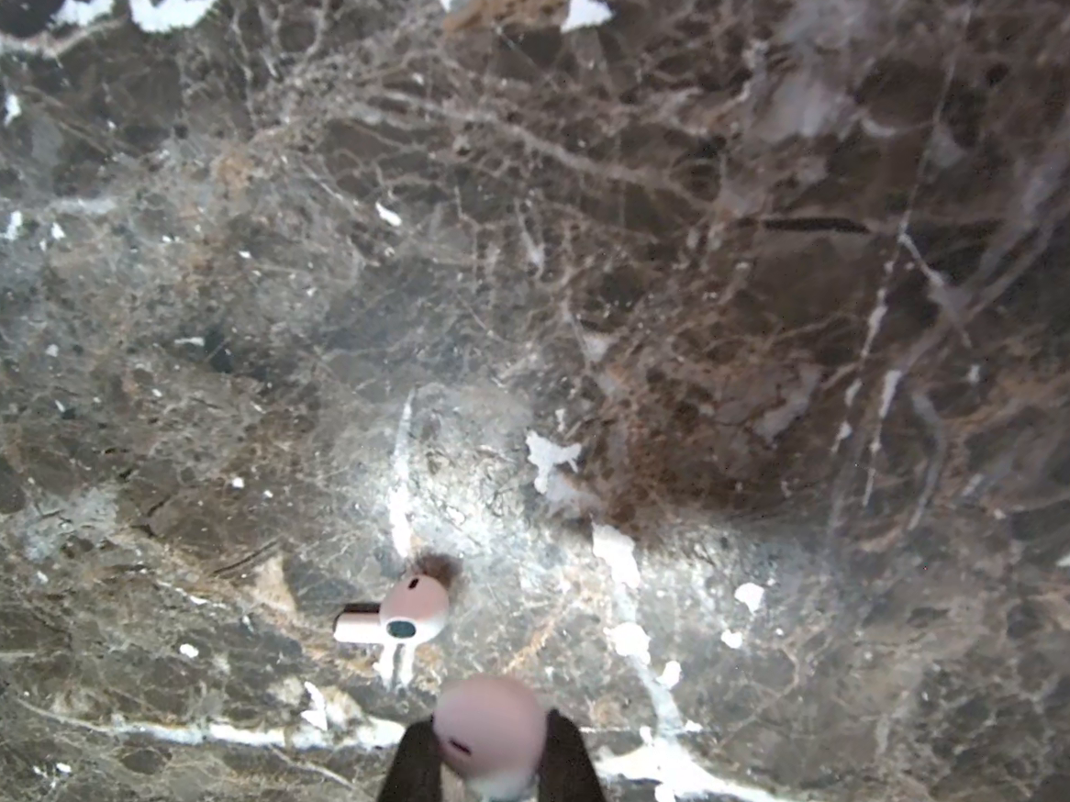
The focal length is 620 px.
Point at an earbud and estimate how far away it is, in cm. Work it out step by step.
Pixel: (487, 730)
Opposite edges: (439, 750), (539, 764)
Size in pixels = sqrt((539 - 439)^2 + (764 - 750)^2) = 101 px
Physical size ≈ 1.4 cm
Depth = focal length * physical size / size in pixels = 620 * 1.4 / 101 = 8.6 cm
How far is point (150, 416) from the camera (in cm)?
15.5
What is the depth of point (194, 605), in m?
0.166
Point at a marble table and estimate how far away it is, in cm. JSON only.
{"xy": [848, 210], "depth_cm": 10.9}
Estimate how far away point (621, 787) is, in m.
0.149
